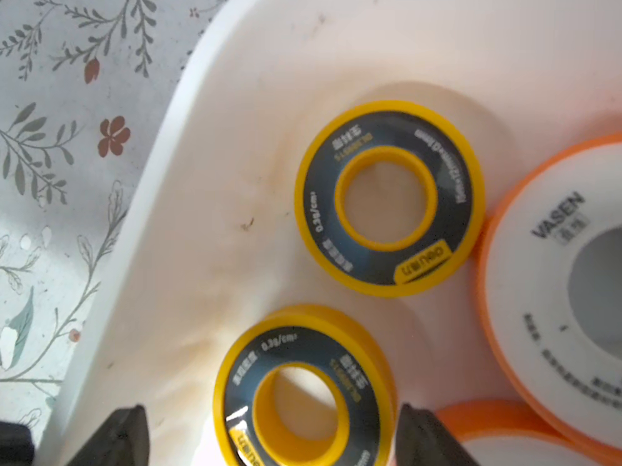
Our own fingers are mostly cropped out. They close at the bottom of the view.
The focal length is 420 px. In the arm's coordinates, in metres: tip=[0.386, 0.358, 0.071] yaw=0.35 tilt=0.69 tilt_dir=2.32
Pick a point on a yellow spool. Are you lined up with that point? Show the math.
Yellow spool: pixel (397, 133)
Spot straight below the gripper: (314, 385)
Gap right in the picture ≈ 0.030 m
Gap up in the picture ≈ 0.073 m
Picture right, in the arm's axes = (cos(yaw), sin(yaw)) = (cos(0.35), sin(0.35)) = (0.939, 0.343)
Picture up, in the arm's axes = (-sin(yaw), cos(yaw)) = (-0.343, 0.939)
Move = gap right * picture right + gap up * picture up = 0.030 * (0.939, 0.343) + 0.073 * (-0.343, 0.939) = (0.003, 0.079) m
Goal = tip + move = (0.386, 0.358) + (0.003, 0.079) = (0.389, 0.437) m
Distance to move = sqrt(0.003^2 + 0.079^2) = 0.079 m
Lined up (within 0.02 m)? 0.079 >= 0.02, so no
